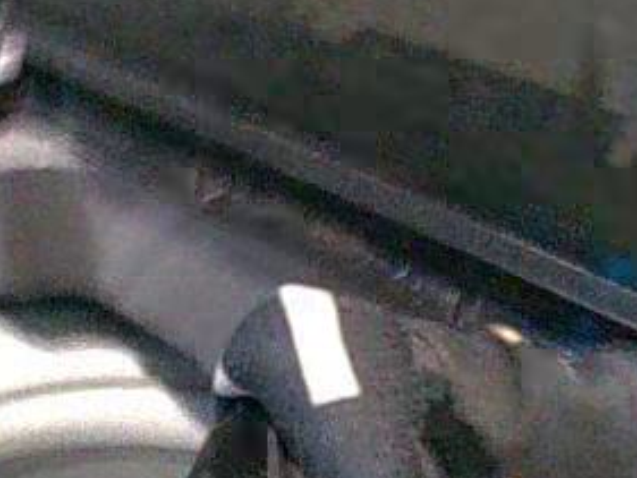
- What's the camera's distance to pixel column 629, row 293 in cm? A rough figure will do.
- 25 cm
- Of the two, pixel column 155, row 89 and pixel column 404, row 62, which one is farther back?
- pixel column 155, row 89
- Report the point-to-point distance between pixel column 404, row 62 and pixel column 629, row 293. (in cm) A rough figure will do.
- 9 cm
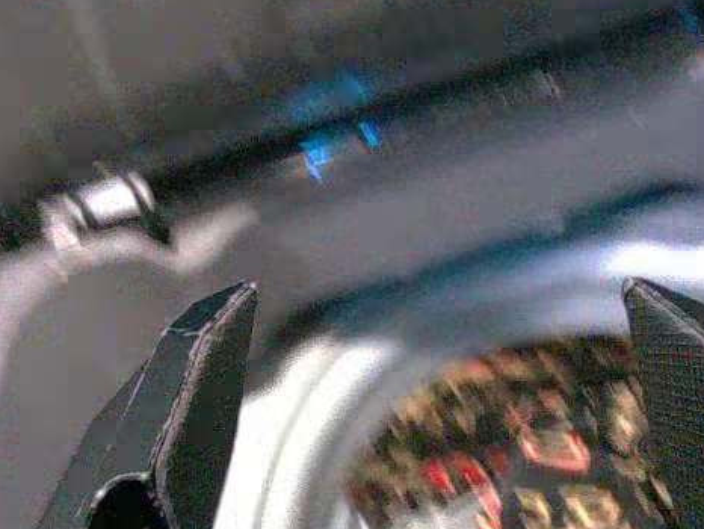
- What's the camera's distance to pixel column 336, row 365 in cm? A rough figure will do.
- 39 cm
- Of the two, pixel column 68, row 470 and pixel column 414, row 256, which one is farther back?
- pixel column 414, row 256
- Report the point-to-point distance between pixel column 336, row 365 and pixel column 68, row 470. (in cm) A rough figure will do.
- 32 cm
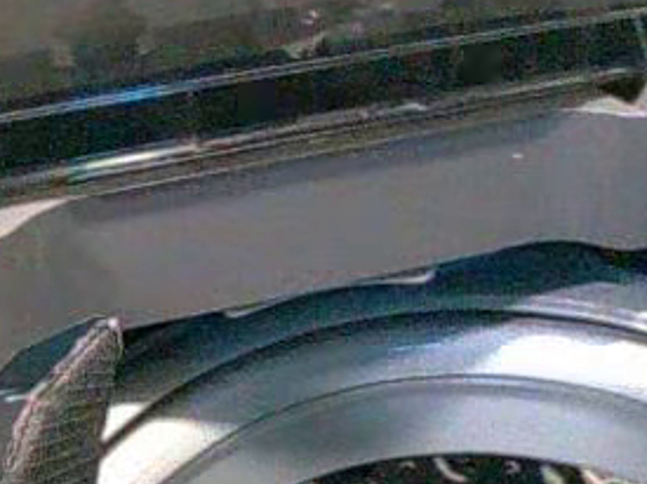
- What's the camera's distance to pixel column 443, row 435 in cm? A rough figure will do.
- 52 cm
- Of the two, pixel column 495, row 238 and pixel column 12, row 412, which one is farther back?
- pixel column 495, row 238
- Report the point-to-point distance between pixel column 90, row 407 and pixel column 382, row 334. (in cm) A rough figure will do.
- 40 cm
